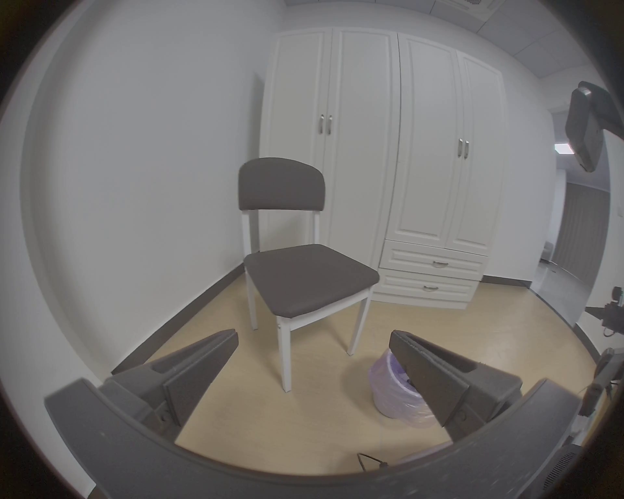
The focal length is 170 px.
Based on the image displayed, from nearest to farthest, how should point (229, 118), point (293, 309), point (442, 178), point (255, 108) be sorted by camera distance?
point (293, 309) → point (442, 178) → point (229, 118) → point (255, 108)

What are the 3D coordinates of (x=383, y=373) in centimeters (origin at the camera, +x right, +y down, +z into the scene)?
(21.7, 36.8, 41.0)

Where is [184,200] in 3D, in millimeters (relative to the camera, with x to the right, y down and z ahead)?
(-630, -250, 699)

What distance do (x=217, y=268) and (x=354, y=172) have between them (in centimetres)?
102.7

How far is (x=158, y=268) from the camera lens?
1.953 feet

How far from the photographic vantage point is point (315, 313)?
434 mm

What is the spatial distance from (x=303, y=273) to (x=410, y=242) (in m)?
0.74

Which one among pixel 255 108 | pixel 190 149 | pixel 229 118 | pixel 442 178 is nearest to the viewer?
pixel 190 149

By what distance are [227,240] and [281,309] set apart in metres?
0.92

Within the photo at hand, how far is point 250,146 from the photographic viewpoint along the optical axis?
112.5 cm

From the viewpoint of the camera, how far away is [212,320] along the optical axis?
2.680 ft

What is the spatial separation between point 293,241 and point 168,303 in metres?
0.79

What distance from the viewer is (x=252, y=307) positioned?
29.63 inches

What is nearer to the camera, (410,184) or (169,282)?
(169,282)

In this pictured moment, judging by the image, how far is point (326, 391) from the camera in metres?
0.53

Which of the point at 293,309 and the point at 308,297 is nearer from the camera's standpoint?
the point at 293,309

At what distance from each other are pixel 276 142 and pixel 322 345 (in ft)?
3.72

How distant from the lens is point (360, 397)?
19.70 inches

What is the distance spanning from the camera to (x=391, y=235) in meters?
0.92

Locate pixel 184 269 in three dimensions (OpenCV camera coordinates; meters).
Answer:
(-0.664, 0.101, 0.750)

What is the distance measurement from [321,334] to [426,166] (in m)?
1.07

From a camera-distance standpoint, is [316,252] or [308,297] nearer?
[308,297]

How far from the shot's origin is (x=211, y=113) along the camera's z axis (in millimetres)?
687
